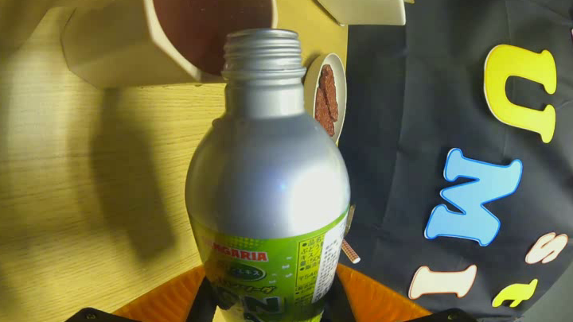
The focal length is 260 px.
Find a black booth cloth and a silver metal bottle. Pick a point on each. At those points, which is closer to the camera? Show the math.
Black booth cloth: at (429, 130), depth ≈ 65.9 cm
Silver metal bottle: at (267, 184), depth ≈ 7.6 cm
Comparison: 7.6 < 65.9
Answer: silver metal bottle
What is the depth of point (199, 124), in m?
0.267
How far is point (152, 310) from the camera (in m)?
0.086
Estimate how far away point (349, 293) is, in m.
0.106
